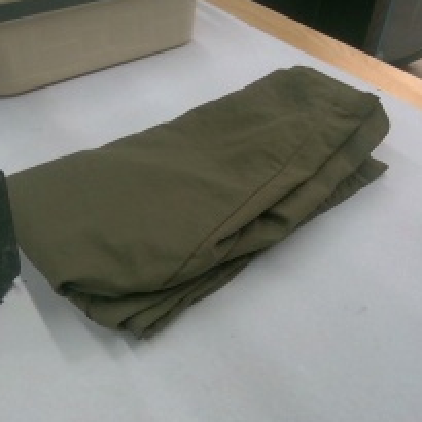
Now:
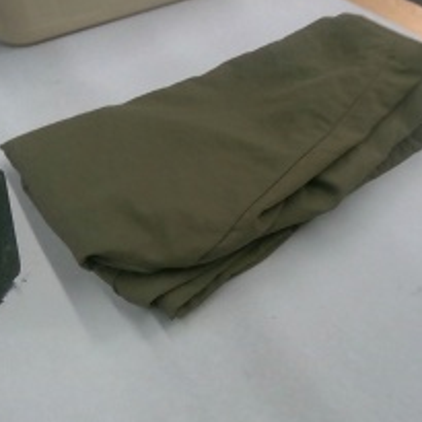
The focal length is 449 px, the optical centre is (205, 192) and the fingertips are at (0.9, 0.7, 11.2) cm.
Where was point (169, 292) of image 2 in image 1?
[136, 314]
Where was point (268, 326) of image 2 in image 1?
[227, 344]
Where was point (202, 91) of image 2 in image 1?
[170, 136]
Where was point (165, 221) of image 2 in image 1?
[133, 251]
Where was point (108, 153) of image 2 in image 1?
[82, 192]
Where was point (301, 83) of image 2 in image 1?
[257, 127]
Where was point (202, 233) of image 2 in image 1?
[165, 261]
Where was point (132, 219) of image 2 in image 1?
[103, 249]
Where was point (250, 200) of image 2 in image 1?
[207, 231]
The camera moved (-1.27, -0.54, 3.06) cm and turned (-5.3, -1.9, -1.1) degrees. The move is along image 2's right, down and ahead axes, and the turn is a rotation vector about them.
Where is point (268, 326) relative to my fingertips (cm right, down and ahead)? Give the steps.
In image 1: (227, 344)
Lens distortion: small
With the camera's turn undone = (227, 344) rotated by (5.3, 1.9, 1.1) degrees = (239, 300)
Disparity in x = 239 − 268 = -29 px
Pixels from centre = 239 − 205 = 34 px
Depth = (focal length × move right − pixels from centre × move ahead) ÷ disparity = (449 × (-1.27) − 34 × 3.06) ÷ (-29) = (-570.23 − 104.04) ÷ (-29) = -674.27 ÷ (-29) = 23.3 cm
Right of the camera = (x − centre x) × depth ÷ focal length = (268 − 205) × 23.3 ÷ 449 = 3.3 cm
Down from the camera = (y − centre y) × depth ÷ focal length = (326 − 192) × 23.3 ÷ 449 = 7.0 cm
From the fingertips = (right, down, depth) − fingertips = (3.3, 7.0, 23.3) − (0.9, 0.7, 11.2) = (2.4, 6.3, 12.1) cm
If I closed now, would that point be between the fingertips? no
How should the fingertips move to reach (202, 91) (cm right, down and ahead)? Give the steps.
In image 1: (170, 136)
Lens distortion: small
With the camera's turn undone = (170, 136) rotated by (5.3, 1.9, 1.1) degrees = (186, 93)
Disparity in x = 186 − 202 = -16 px
Pixels from centre = 186 − 205 = -19 px
Depth = (focal length × move right − pixels from centre × move ahead) ÷ disparity = (449 × (-1.27) − (-19) × 3.06) ÷ (-16) = (-570.23 − (-58.14)) ÷ (-16) = -512.09 ÷ (-16) = 32.0 cm
Right of the camera = (x − centre x) × depth ÷ focal length = (202 − 205) × 32.0 ÷ 449 = -0.2 cm
Down from the camera = (y − centre y) × depth ÷ focal length = (91 − 192) × 32.0 ÷ 449 = -7.2 cm
From the fingertips = (right, down, depth) − fingertips = (-0.2, -7.2, 32.0) − (0.9, 0.7, 11.2) = (-1.1, -7.9, 20.8) cm
If I closed now, would that point be between the fingertips? no
